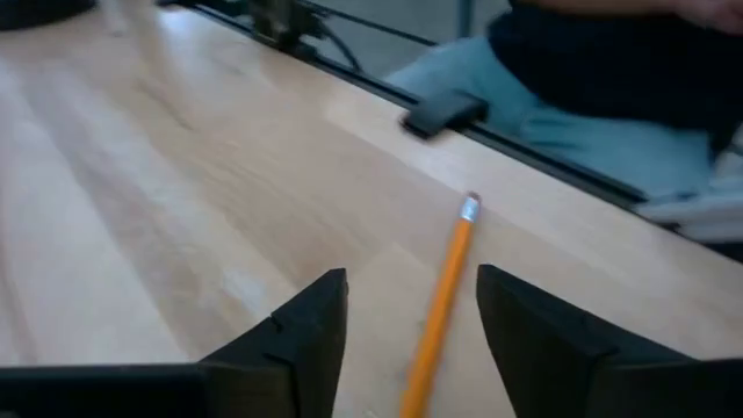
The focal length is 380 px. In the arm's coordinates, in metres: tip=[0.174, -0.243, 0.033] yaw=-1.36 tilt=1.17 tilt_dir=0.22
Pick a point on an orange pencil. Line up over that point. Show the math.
Orange pencil: at (432, 340)
Where the gripper would land: (403, 347)
Offset right in the picture ≈ 0.010 m
Offset up in the picture ≈ 0.001 m
Picture right, in the arm's axes = (cos(yaw), sin(yaw)) = (cos(-1.36), sin(-1.36)) = (0.209, -0.978)
Picture up, in the arm's axes = (-sin(yaw), cos(yaw)) = (0.978, 0.209)
Move = offset right × picture right + offset up × picture up = 0.010 × (0.209, -0.978) + 0.001 × (0.978, 0.209) = (0.003, -0.010) m
Goal = tip + move = (0.174, -0.243) + (0.003, -0.010) = (0.177, -0.253) m
Length of the move = √(0.003² + (-0.010)²) = 0.010 m
Already lined up (within 0.02 m)? 0.010 < 0.02, so yes
